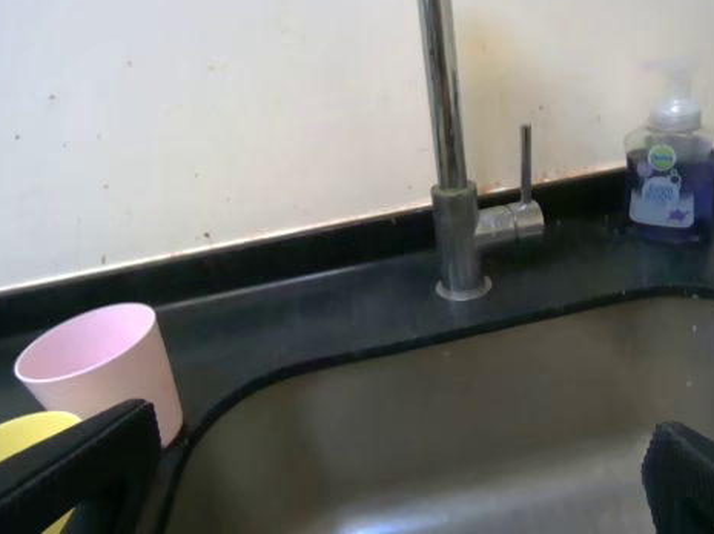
**A person stands opposite the camera, facing it. Is 'reach right from the faucet at pixel 441,135' the right advice for getting the soap bottle at pixel 674,175?**
No

**Looking from the camera, should the label 'the faucet at pixel 441,135 is on the right of the soap bottle at pixel 674,175' be rejected?**
Yes

